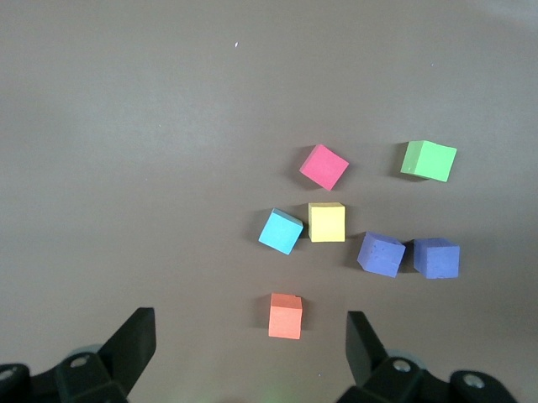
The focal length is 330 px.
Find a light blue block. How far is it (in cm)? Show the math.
Location: (282, 228)
Opposite edges: (265, 224), (297, 239)
Apparent size = sqrt((297 - 265)**2 + (239 - 224)**2) = 35 px
Actual size ~ 6.4 cm
Distance = focal length * actual size / apparent size = 330 * 6.4 / 35 = 60.3 cm
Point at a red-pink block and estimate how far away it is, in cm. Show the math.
Location: (324, 167)
Opposite edges: (309, 156), (339, 176)
Apparent size = sqrt((339 - 309)**2 + (176 - 156)**2) = 36 px
Actual size ~ 6.3 cm
Distance = focal length * actual size / apparent size = 330 * 6.3 / 36 = 57.8 cm
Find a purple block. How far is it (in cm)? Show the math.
Location: (382, 251)
Opposite edges: (361, 248), (400, 261)
Apparent size = sqrt((400 - 361)**2 + (261 - 248)**2) = 41 px
Actual size ~ 7.6 cm
Distance = focal length * actual size / apparent size = 330 * 7.6 / 41 = 61.2 cm
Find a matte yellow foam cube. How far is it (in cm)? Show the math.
Location: (325, 216)
Opposite edges: (327, 202), (327, 241)
Apparent size = 241 - 202 = 39 px
Actual size ~ 7.0 cm
Distance = focal length * actual size / apparent size = 330 * 7.0 / 39 = 59.2 cm
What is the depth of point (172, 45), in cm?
59.9
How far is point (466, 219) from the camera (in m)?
0.64
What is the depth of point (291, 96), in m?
0.61
